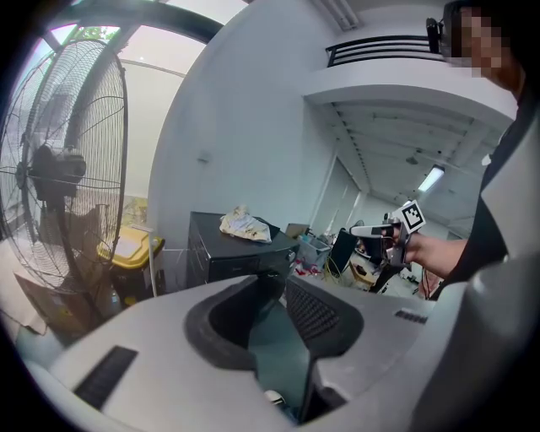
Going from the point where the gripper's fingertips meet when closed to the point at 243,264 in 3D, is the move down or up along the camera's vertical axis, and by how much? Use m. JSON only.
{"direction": "down", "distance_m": 0.165}

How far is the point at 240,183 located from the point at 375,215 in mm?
5700

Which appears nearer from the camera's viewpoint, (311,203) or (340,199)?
(311,203)

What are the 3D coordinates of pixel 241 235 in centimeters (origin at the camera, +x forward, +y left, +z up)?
(63.8, 14.9, -11.4)

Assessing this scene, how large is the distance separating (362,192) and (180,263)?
649.5cm

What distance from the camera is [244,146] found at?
3.521 ft

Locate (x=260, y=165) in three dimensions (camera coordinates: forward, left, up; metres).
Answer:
(1.257, 0.107, 0.496)

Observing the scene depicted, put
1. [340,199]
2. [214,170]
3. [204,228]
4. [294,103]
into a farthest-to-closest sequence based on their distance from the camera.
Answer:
[340,199] > [294,103] > [214,170] > [204,228]

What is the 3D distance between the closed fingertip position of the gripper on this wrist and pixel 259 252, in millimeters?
489

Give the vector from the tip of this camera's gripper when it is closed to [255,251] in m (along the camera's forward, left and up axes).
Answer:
(0.469, 0.081, -0.122)

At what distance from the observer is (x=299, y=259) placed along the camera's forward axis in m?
1.877

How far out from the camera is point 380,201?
14.561 ft

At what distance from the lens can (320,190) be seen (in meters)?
2.254

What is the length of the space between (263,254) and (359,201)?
6.013 metres

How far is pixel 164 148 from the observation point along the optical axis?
2.253ft

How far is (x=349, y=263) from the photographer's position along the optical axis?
2671 mm

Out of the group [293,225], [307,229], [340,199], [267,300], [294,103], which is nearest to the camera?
[267,300]

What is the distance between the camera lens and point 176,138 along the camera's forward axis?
2.359 ft

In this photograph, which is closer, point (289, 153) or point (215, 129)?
point (215, 129)

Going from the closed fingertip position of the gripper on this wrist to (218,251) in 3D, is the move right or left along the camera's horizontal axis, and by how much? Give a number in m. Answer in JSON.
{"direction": "left", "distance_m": 0.216}

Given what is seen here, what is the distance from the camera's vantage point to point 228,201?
117.2cm

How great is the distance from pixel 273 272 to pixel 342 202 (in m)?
3.972

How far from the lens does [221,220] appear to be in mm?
750

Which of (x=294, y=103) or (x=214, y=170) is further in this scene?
(x=294, y=103)

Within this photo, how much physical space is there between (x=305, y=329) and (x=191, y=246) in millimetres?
816

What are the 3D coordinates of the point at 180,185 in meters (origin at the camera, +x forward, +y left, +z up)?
(0.858, 0.709, 0.224)

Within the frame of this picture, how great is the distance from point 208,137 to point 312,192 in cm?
175.1
